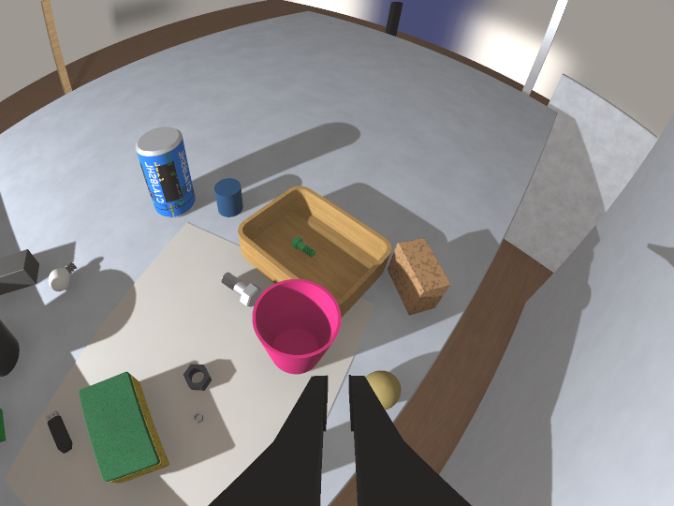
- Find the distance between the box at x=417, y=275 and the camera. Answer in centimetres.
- about 39.3 centimetres
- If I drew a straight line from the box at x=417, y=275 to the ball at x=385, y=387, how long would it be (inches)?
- about 5.3 inches
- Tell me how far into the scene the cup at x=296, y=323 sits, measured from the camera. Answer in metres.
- about 0.387 metres
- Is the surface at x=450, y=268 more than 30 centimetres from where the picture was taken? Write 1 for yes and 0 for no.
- 1
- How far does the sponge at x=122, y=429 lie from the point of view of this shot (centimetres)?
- about 26.4 centimetres
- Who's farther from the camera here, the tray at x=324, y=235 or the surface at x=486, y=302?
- the surface at x=486, y=302
